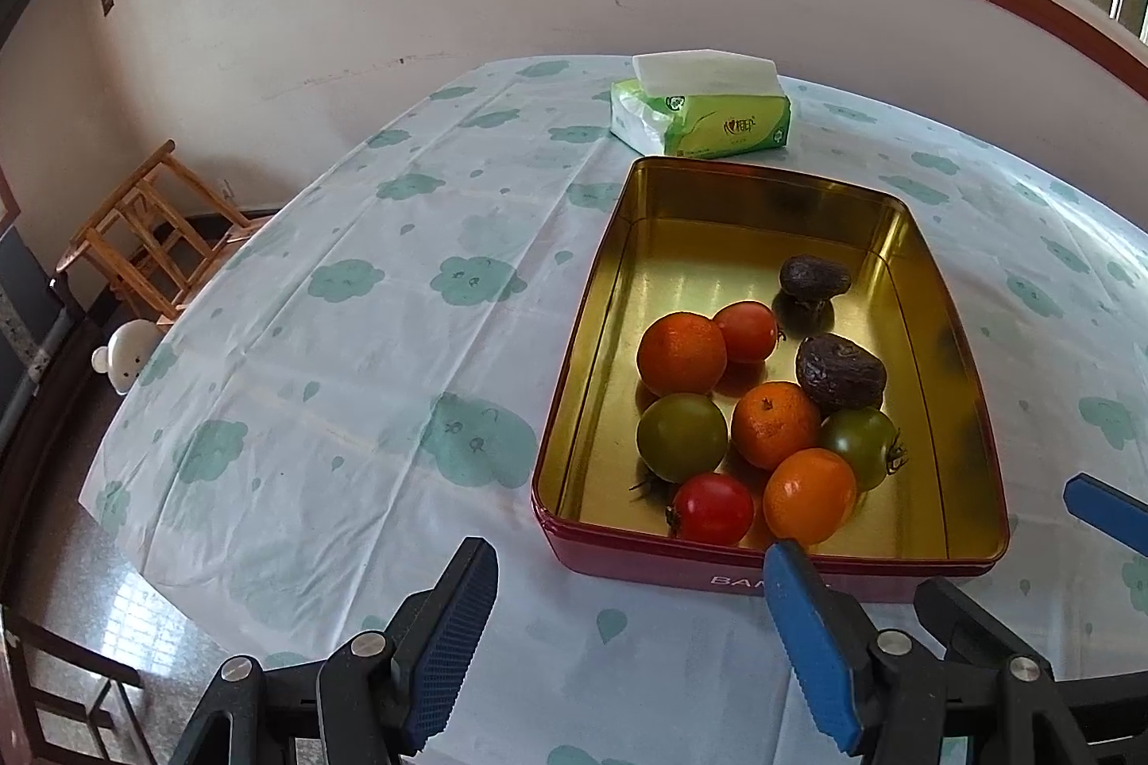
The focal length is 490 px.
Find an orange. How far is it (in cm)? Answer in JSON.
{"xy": [776, 419], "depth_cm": 18.7}
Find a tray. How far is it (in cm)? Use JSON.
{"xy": [697, 236], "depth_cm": 29.8}
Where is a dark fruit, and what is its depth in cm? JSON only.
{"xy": [838, 372], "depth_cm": 18.4}
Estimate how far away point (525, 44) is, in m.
0.737
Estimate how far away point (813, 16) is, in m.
0.561
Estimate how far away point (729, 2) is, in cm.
58.7
